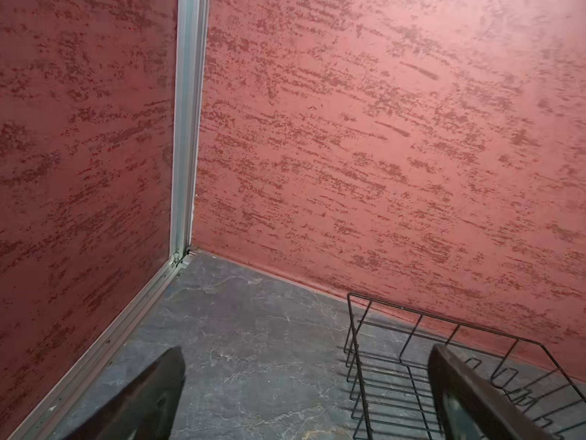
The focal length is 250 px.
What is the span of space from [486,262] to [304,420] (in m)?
0.47

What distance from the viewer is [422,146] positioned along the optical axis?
0.43 m

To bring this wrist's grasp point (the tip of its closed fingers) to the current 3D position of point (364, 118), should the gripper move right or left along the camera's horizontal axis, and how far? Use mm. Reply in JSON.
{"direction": "right", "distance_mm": 121}

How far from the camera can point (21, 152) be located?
0.798 feet

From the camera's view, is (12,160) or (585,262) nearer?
(12,160)

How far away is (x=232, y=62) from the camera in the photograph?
42.9 centimetres

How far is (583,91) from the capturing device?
349mm

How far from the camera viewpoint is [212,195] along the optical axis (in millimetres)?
560

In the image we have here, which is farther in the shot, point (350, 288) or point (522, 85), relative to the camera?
point (350, 288)

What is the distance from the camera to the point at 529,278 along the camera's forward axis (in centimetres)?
51.3

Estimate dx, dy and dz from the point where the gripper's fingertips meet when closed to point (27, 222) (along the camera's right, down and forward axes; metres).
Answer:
(-0.278, -0.048, 0.175)

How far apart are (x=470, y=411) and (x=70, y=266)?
0.44m

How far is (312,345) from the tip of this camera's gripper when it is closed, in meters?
0.43

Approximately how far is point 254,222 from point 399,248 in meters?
0.33

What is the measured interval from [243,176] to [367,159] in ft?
0.83

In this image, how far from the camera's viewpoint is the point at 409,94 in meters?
0.40

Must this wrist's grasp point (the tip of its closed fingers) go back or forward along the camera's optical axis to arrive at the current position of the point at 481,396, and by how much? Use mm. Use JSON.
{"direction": "back", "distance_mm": 28}

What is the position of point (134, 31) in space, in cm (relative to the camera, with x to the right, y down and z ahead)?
(-19.9, -22.2, 32.0)

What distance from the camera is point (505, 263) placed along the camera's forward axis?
0.51m

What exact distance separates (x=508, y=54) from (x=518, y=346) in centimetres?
64.9

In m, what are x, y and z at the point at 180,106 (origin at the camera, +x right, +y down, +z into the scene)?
(-0.199, -0.188, 0.447)

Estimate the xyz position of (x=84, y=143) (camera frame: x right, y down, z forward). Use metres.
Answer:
(-0.245, -0.084, 0.304)

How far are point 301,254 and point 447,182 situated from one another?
1.109 feet

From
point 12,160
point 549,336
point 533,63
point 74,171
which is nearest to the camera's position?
point 12,160

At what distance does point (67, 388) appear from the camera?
37.5 cm

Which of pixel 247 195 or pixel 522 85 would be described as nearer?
pixel 522 85

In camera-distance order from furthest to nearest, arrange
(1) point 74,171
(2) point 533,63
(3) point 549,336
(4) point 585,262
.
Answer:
1. (3) point 549,336
2. (4) point 585,262
3. (2) point 533,63
4. (1) point 74,171
